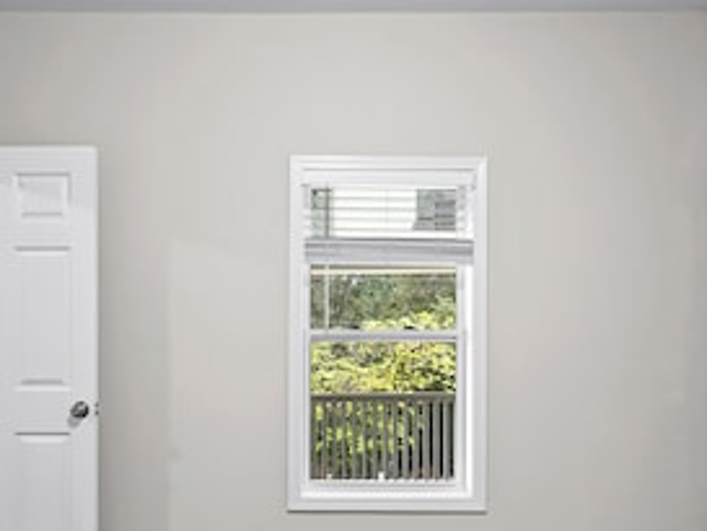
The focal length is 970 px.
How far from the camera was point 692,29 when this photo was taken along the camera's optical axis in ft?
15.6

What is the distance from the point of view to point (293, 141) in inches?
183

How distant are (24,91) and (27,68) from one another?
11 centimetres

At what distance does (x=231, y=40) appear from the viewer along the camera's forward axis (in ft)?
15.3

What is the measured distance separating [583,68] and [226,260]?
192 cm

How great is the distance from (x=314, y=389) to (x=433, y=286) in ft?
2.54

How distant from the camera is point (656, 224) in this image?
15.3 ft

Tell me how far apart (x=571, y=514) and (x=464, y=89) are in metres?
2.07

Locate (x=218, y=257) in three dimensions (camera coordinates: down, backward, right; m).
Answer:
(-0.03, -4.57, -0.64)

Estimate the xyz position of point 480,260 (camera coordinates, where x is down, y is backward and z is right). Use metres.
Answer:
(-0.02, -4.63, 0.60)

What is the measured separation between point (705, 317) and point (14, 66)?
3.49 meters

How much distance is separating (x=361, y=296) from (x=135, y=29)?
5.45ft

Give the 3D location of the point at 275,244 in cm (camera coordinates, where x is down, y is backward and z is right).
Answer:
(-9, -459, -37)

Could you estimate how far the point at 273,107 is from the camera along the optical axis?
465cm

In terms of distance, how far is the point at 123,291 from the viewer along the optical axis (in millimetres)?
4531

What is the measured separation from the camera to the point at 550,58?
4.72m

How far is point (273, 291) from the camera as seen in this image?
15.0 feet

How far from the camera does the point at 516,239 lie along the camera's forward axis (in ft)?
15.2
